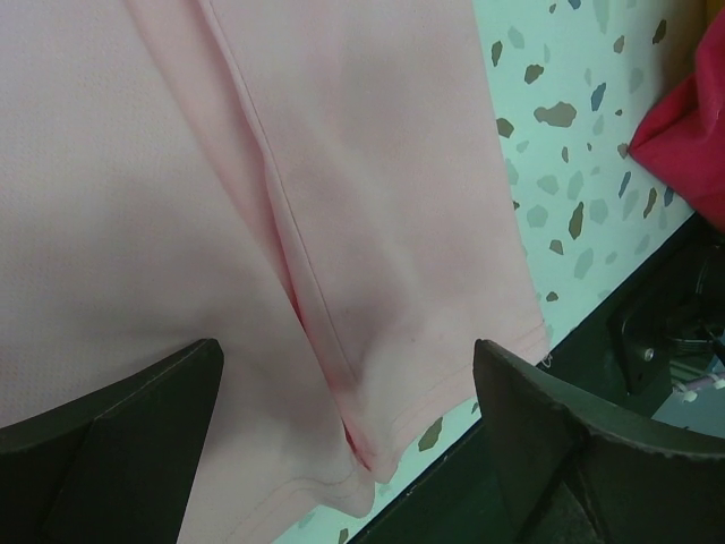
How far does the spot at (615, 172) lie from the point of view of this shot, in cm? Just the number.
25.1
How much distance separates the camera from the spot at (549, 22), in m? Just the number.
0.201
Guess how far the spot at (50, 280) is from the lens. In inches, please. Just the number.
4.7
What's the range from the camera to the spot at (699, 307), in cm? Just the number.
29.8
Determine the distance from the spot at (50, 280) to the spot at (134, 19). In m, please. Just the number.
0.075
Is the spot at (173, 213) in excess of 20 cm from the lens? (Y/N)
N
